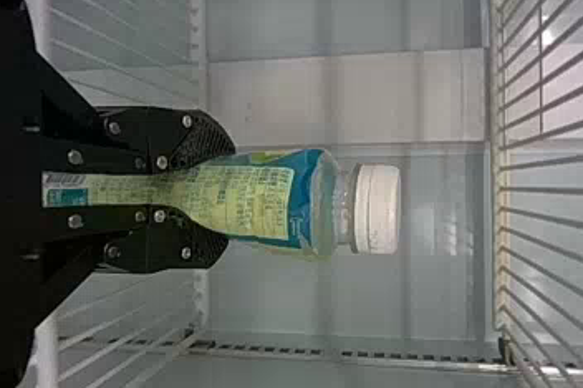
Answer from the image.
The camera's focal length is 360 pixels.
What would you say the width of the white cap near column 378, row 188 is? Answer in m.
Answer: 0.019 m.
